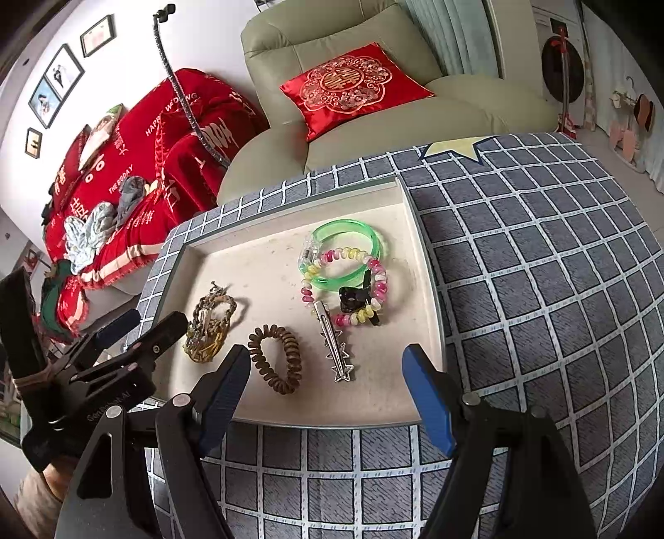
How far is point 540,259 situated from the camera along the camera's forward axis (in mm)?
161

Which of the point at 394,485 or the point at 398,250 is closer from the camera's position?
the point at 394,485

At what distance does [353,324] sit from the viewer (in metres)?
0.186

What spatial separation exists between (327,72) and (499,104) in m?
0.556

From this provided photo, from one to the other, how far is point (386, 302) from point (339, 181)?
0.193m

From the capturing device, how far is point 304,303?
22.5 cm

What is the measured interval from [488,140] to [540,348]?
0.936 ft

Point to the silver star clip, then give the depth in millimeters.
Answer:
(334, 344), 183 millimeters

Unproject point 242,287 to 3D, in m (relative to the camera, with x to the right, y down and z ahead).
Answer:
(-0.090, 0.005, 0.266)

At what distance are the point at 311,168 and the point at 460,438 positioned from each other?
0.586 m

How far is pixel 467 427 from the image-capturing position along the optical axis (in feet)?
0.208

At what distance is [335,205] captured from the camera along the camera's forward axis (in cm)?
25.8

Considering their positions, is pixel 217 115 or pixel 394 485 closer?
pixel 394 485

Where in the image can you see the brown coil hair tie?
[275,359]

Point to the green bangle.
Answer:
[345,249]

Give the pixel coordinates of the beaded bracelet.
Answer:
(374, 290)

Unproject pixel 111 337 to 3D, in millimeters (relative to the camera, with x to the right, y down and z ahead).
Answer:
(-204, 52, 177)

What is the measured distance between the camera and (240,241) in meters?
0.308

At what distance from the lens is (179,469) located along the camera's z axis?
0.045 metres

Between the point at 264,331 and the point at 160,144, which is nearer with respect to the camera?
the point at 264,331

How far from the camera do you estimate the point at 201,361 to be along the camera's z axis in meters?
0.228

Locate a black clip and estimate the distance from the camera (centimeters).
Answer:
[353, 299], 18.9 centimeters
